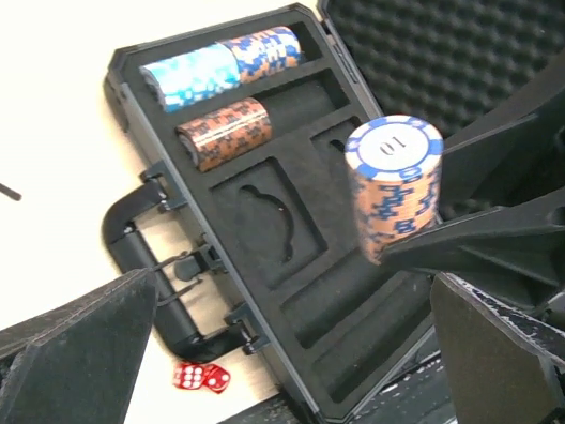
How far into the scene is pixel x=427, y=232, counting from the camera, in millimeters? Approximately 204mm.
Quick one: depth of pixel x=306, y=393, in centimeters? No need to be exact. I'd estimate 35cm.
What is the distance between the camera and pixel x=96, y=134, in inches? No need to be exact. That's 15in.
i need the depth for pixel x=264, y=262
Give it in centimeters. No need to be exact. Approximately 37cm.
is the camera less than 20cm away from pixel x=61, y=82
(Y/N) N
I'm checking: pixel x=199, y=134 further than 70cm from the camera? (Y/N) N
